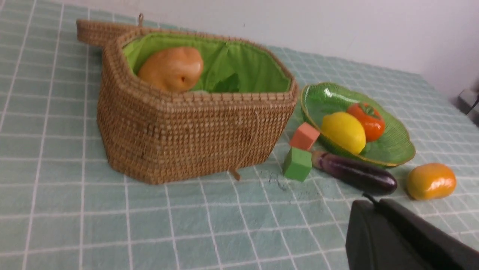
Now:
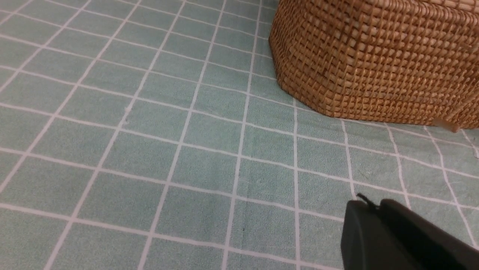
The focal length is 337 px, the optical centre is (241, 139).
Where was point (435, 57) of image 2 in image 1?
[217, 132]
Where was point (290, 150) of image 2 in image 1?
[124, 226]
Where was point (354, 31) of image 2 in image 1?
[156, 129]
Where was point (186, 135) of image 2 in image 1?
[30, 242]
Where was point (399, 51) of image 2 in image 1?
[191, 135]
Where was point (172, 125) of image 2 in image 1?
[16, 236]
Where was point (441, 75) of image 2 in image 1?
[225, 141]
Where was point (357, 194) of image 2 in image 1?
[177, 248]
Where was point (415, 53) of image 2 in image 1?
[203, 133]
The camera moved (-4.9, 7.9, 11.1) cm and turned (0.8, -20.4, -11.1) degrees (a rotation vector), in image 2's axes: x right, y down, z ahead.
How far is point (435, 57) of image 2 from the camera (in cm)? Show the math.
Match in image 1: (217, 132)
Lens distortion: small
With the camera's turn undone = (217, 132) rotated by (-0.8, 20.4, 11.1) degrees = (340, 144)
Shift in x = 340 - 435 = -95 px
Pixels from centre = 340 - 241 = 99 px
Depth = (focal length · move right - pixels from centre · move ahead) / shift = (337 · (-4.9) - 99 · 11.1) / (-95) = (-1651.3 - 1098.9) / (-95) = -2750.2 / (-95) = 28.9 cm
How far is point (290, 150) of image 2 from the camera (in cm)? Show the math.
Match in image 1: (124, 226)
Lens distortion: small
With the camera's turn undone = (124, 226) rotated by (-0.8, 20.4, 11.1) degrees = (234, 214)
Shift in y = 214 - 150 = 64 px
Pixels from centre = 214 - 139 = 75 px
Depth = (focal length · move down - pixels from centre · move ahead) / shift = (337 · 7.9 - 75 · 11.1) / 64 = (2662.3 - 832.5) / 64 = 1829.8 / 64 = 28.6 cm
